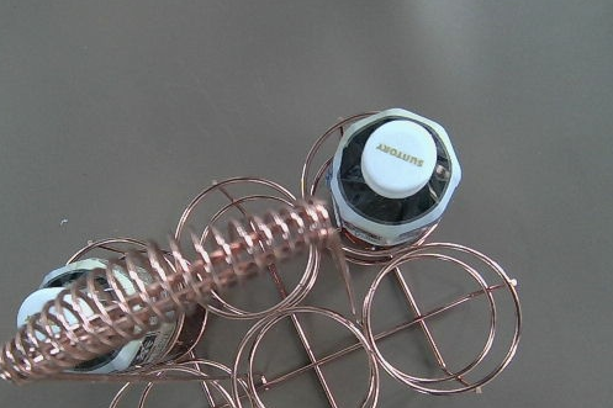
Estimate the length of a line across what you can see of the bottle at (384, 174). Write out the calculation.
Physical span ≈ 5.8 cm
Opposite edges: (336, 150), (446, 205)
Apparent span = sqrt((446 - 336)^2 + (205 - 150)^2) = 123 px
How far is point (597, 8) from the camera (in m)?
0.441
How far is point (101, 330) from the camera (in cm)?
16.8
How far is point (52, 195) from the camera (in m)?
0.487
